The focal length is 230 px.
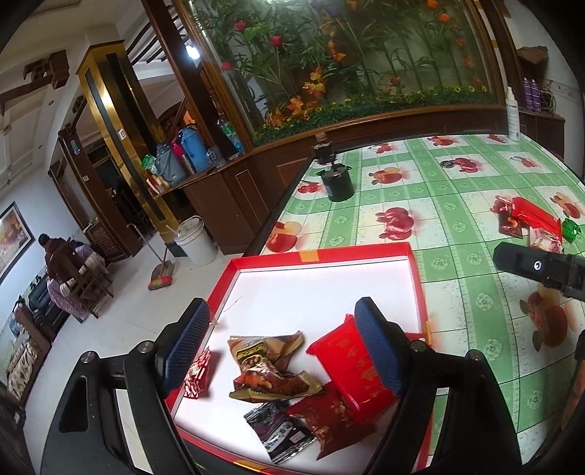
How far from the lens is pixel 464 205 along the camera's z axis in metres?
0.284

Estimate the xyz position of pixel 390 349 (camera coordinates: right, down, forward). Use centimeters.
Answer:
(4.1, 4.1, 7.0)

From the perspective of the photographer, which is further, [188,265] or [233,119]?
[188,265]

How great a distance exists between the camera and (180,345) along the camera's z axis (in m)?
0.075

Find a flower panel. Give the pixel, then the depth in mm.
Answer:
(347, 65), 983 mm

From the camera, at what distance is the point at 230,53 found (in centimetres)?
108.6

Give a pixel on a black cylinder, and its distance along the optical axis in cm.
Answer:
(338, 180), 41.9 cm

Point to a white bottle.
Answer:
[513,113]

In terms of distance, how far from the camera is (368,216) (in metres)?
0.368

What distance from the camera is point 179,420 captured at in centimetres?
17.4

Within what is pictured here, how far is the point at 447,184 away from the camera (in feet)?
1.127

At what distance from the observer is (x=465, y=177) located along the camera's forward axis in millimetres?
336

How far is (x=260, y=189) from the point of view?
160.1 cm

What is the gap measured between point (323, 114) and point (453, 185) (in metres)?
1.113

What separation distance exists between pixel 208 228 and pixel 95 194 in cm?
243.7

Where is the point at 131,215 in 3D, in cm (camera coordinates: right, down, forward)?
(-247.1, -39.6, 310.4)

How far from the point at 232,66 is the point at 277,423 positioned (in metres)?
1.676

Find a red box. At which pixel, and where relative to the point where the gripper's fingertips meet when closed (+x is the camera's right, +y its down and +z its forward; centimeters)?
[369,249], offset (11.1, -2.2, 13.8)

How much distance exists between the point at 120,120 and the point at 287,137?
1538 millimetres

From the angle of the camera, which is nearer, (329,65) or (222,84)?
(329,65)

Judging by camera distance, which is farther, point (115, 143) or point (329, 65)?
point (115, 143)

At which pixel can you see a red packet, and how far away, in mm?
(348, 361), 163 mm
